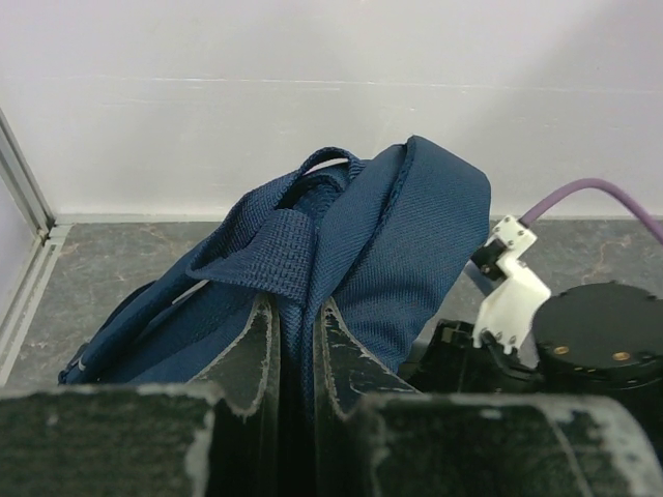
camera to the spot at x=453, y=50 distance pls
Give it in mm. 620
How far is the spot at x=33, y=230 from me, looking through this camera, in mm? 727
How far would I have to move to get from the spot at x=35, y=271 to the spot at x=6, y=207 in a straight line, in mm? 111
From the camera's point of view, is the spot at x=159, y=37 or the spot at x=138, y=473 farther away? spot at x=159, y=37
Could you estimate how far the spot at x=485, y=136 is from the camera, in mm? 724
Estimate how far from the lens the spot at x=6, y=207 is. Give it in mm. 659
